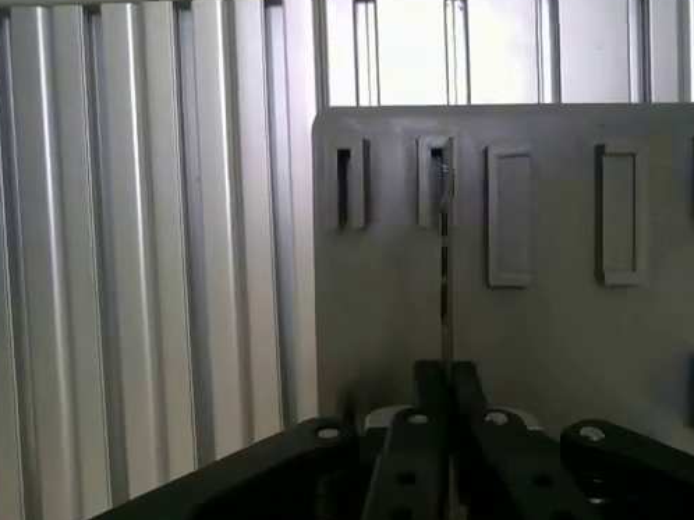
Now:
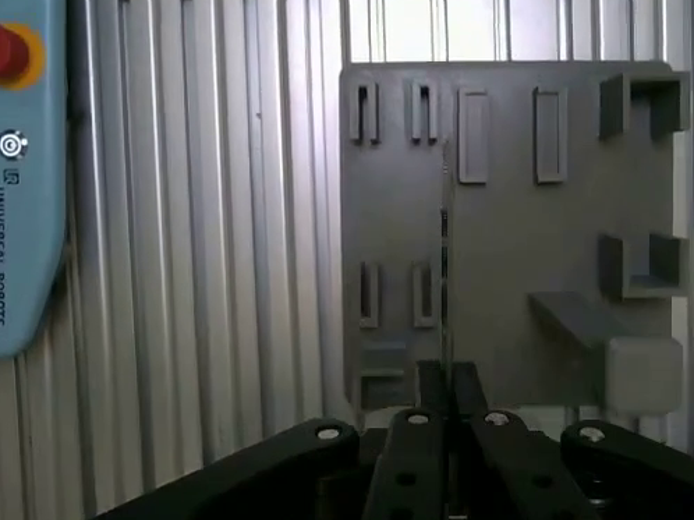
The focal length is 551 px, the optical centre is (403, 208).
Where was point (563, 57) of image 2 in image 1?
[636, 94]
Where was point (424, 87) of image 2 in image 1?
[436, 148]
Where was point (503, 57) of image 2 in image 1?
[550, 97]
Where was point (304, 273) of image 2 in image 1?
[264, 408]
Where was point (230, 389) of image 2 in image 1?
out of view
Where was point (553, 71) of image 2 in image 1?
[626, 120]
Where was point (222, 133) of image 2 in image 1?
[145, 206]
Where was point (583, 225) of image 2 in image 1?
[667, 342]
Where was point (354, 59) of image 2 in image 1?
[334, 97]
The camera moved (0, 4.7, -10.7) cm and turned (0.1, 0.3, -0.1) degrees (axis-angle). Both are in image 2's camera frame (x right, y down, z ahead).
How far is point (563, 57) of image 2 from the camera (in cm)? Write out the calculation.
In image 1: (636, 94)
Lens distortion: small
Without the rotation = (636, 94) rotated by (-0.1, -0.3, 0.1) degrees = (633, 96)
Parallax in x = 633 − 563 = 70 px
Pixels from centre = 633 − 403 = 230 px
Depth = (focal length × move right − pixels from centre × move ahead) ÷ parallax = (551 × 0 − 230 × (-10.7)) ÷ 70 = (0 − (-2461)) ÷ 70 = 2461 ÷ 70 = 35.2 cm
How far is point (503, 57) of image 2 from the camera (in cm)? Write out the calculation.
In image 1: (550, 97)
Lens distortion: small
Without the rotation = (550, 97) rotated by (-0.1, -0.3, 0.1) degrees = (547, 98)
Parallax in x = 547 − 503 = 44 px
Pixels from centre = 547 − 403 = 144 px
Depth = (focal length × move right − pixels from centre × move ahead) ÷ parallax = (551 × 0 − 144 × (-10.7)) ÷ 44 = (0 − (-1540.8)) ÷ 44 = 1540.8 ÷ 44 = 35.0 cm
